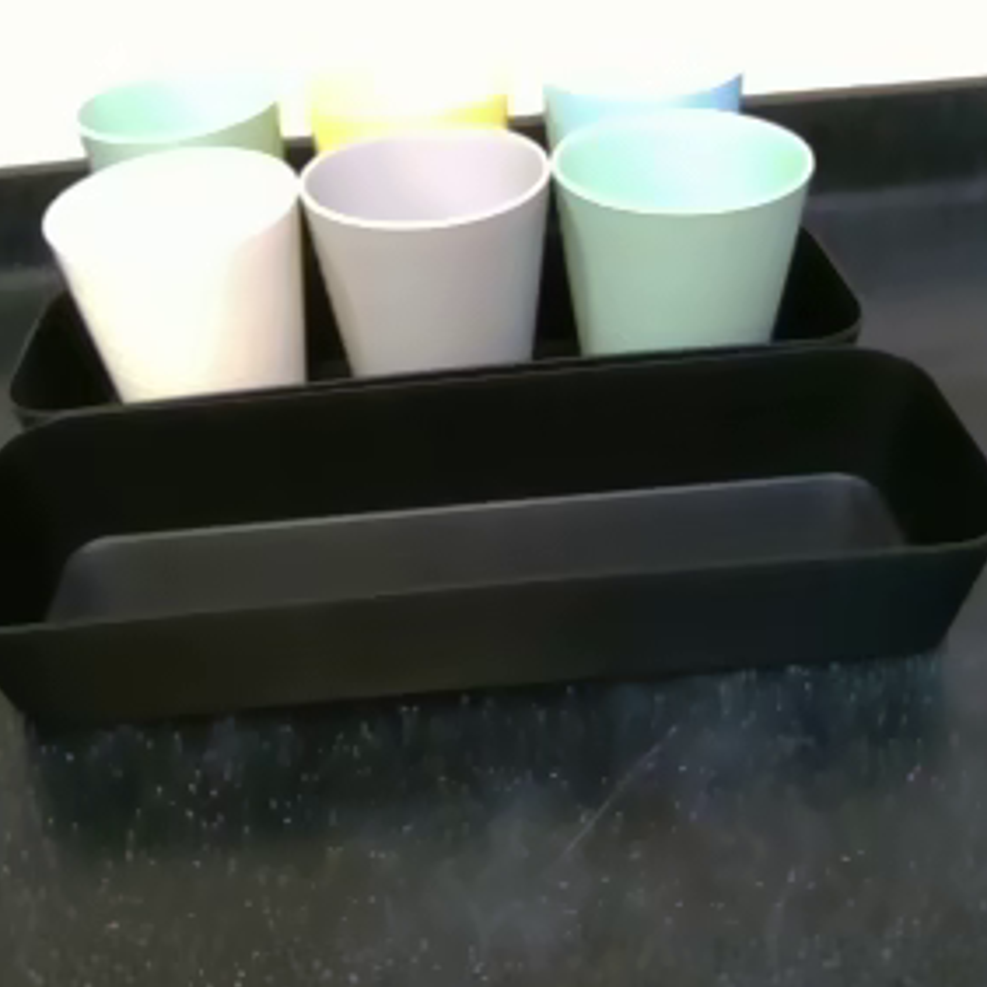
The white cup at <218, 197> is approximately 6.6 cm in width.
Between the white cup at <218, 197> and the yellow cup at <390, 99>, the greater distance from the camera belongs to the yellow cup.
